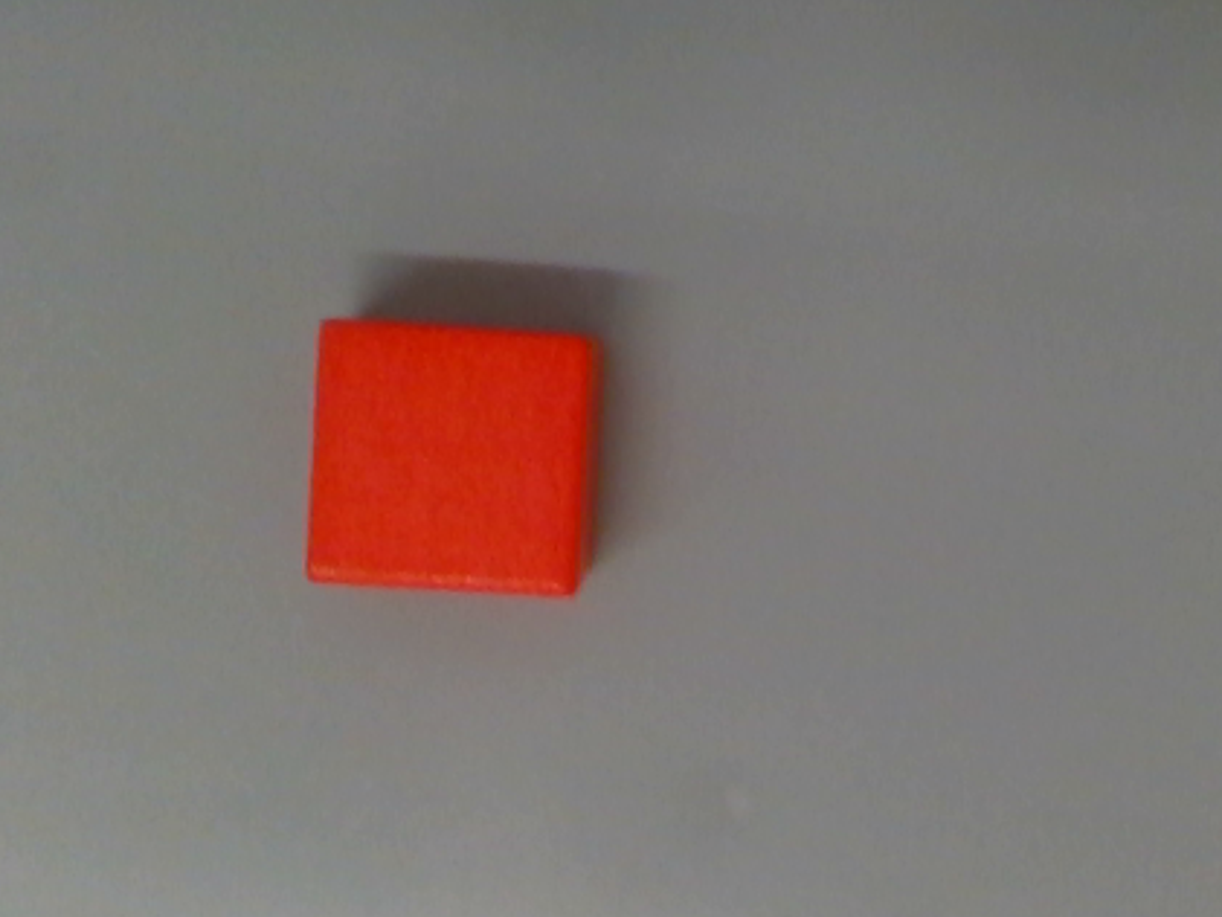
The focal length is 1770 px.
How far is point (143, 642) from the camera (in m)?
0.314
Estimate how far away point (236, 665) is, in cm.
31.5
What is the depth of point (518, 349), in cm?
29.3
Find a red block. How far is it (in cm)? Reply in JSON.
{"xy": [451, 430], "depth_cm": 29.3}
